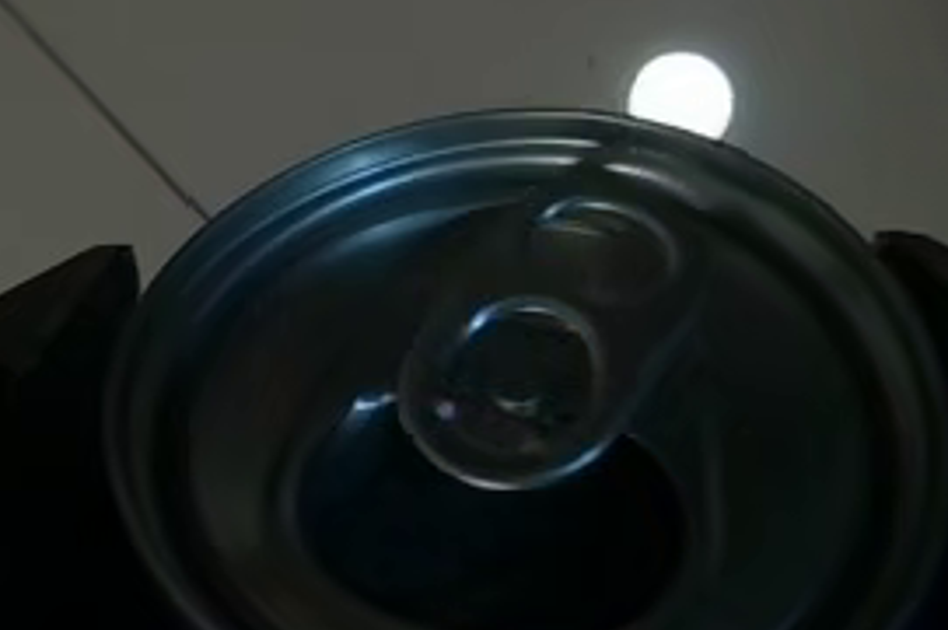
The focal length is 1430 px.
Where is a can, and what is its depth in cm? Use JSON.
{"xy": [533, 425], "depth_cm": 8.0}
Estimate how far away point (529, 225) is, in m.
0.089
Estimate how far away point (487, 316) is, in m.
0.085
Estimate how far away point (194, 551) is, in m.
0.076
